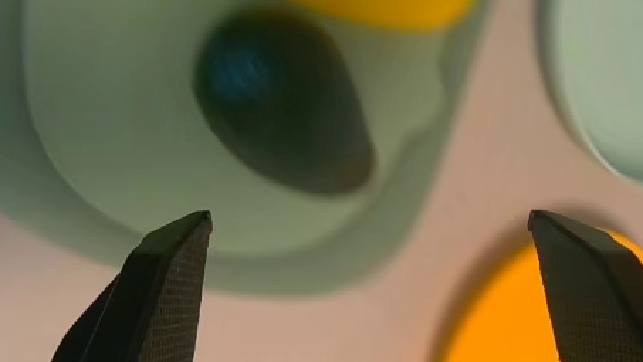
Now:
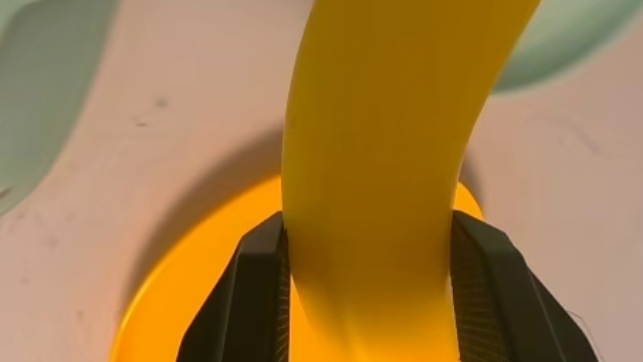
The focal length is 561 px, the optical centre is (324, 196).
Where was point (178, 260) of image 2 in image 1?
[470, 321]
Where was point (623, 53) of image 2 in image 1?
out of view
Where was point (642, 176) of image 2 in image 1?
out of view
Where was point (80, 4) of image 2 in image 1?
[430, 131]
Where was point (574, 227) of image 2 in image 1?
out of view
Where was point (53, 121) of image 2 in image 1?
[404, 208]
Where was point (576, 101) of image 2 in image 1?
out of view
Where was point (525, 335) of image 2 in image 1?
on the gripper
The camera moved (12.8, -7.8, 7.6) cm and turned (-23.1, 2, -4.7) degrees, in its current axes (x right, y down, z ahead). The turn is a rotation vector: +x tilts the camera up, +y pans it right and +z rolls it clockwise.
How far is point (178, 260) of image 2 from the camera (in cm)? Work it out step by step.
Same point in image 1: (470, 321)
Lens distortion: small
Corrected for the turn = (470, 321) rotated by (23.1, -2, 4.7) degrees = (446, 102)
Disparity in x = 446 − 178 = 268 px
Pixels from centre = 446 − 324 = 122 px
Depth = (focal length × move right − pixels from centre × move ahead) / disparity = (561 × 12.8 − 122 × 7.6) / 268 = (7180.8 − 927.2) / 268 = 6253.6 / 268 = 23.3 cm
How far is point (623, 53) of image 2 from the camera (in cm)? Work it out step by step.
Same point in image 1: out of view, so can't triangulate
Depth ≈ 27.9 cm
